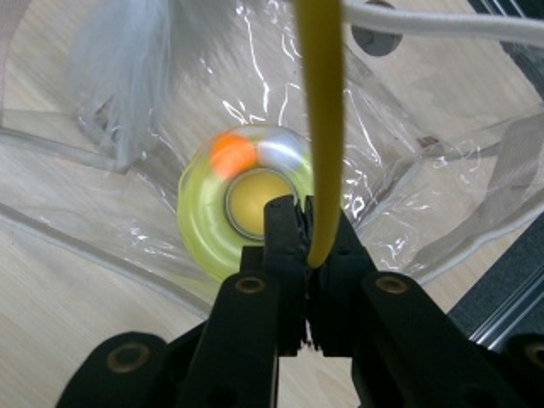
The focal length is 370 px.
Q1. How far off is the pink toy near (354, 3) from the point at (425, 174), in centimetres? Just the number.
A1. Can't see any pink toy

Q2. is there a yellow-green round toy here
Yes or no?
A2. Yes

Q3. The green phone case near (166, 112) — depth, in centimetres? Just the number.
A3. Not in frame

